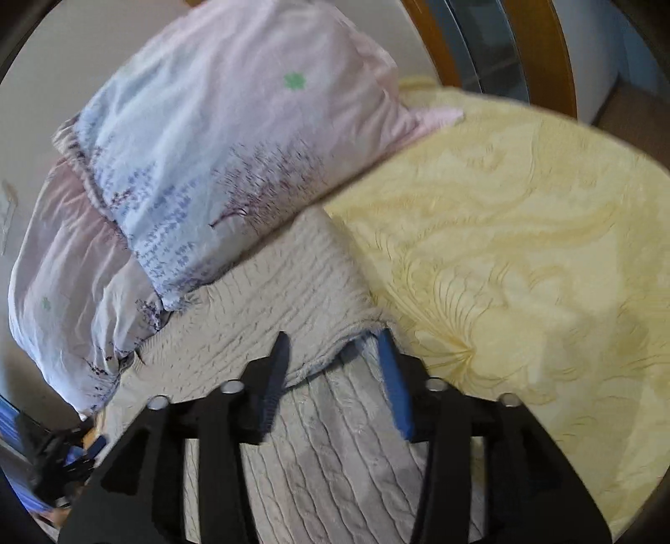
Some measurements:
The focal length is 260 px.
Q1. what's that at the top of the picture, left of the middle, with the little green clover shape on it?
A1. a pink and light blue pillow

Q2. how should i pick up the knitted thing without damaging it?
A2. pinch a thick fold gently, don't snag the knit

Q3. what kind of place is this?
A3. it looks like a bed in a bedroom, with a yellow patterned cover on it.

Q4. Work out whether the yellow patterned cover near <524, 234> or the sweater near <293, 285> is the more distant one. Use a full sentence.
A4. Of the pair the yellow patterned cover near <524, 234> and the sweater near <293, 285>, the one farther out is the sweater.

